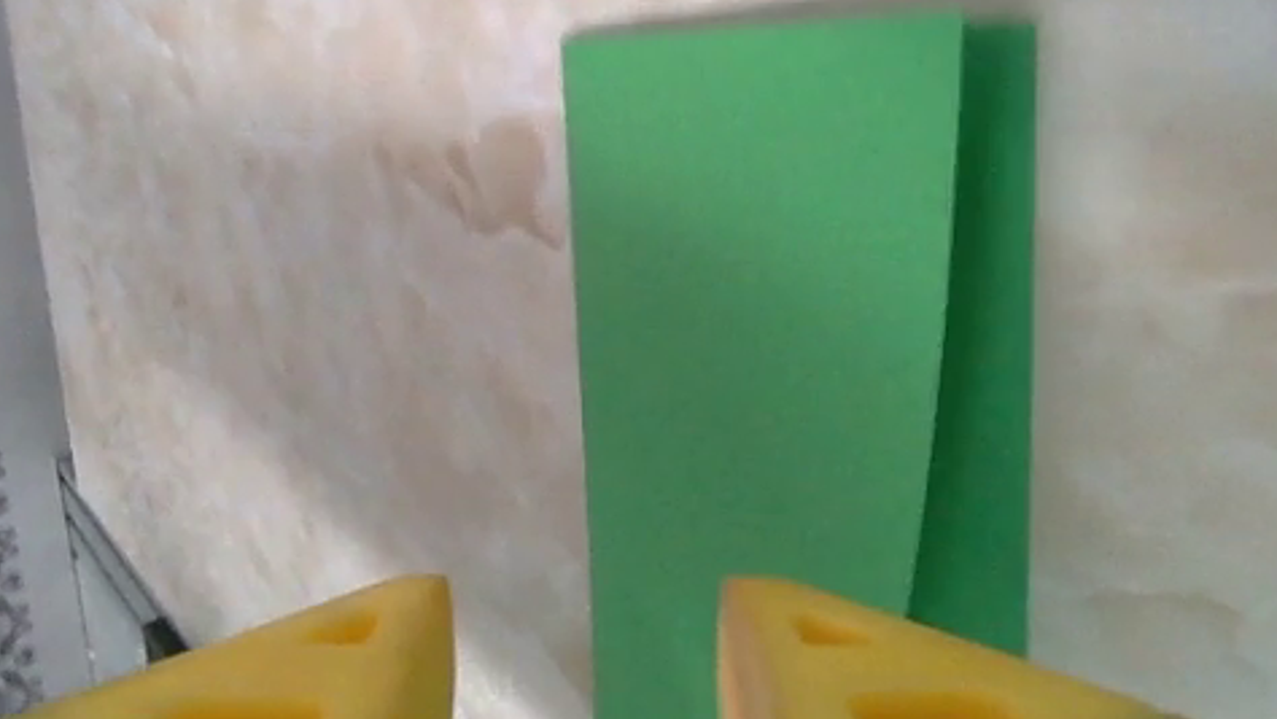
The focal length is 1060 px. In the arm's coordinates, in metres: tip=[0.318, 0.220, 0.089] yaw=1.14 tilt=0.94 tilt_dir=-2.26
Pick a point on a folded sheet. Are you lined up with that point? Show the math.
Folded sheet: at (771, 381)
Going straight down, the gripper lands at: (1063, 406)
Gap right in the image ≈ -0.048 m
Gap up in the image ≈ -0.011 m, ignoring height (the point only appears above the landing spot because of the viewpoint)
Image right, in the arm's axes = (cos(yaw), sin(yaw)) = (cos(1.14), sin(1.14)) = (0.418, 0.909)
Image up, in the arm's axes = (-sin(yaw), cos(yaw)) = (-0.909, 0.418)
Move = gap right * image right + gap up * image up = -0.048 * (0.418, 0.909) + (-0.011) * (-0.909, 0.418) = (-0.010, -0.048) m
Target = tip + move = (0.318, 0.220) + (-0.010, -0.048) = (0.308, 0.172) m
Length of the move = sqrt((-0.010)^2 + (-0.048)^2) = 0.049 m
Lined up (within 0.02 m)? 0.049 >= 0.02, so no
